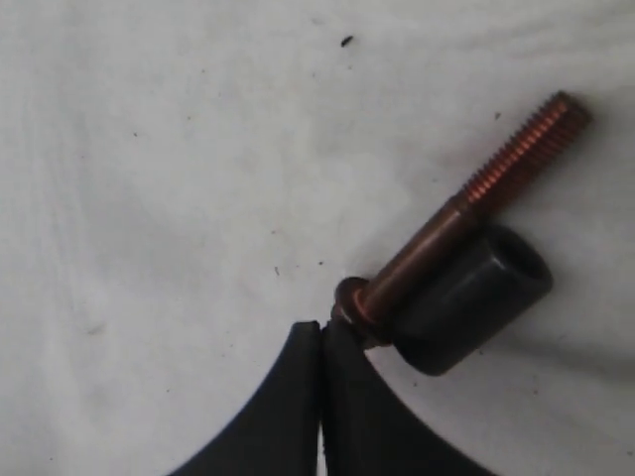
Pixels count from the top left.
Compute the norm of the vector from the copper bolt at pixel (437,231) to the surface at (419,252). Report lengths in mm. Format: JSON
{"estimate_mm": 7}
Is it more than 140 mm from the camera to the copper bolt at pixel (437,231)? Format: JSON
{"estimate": false}
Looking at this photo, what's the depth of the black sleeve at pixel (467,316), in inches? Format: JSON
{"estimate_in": 4}
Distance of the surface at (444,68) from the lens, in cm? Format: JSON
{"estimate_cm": 10}
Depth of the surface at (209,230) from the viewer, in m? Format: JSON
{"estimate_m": 0.15}
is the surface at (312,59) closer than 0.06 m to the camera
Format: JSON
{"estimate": false}
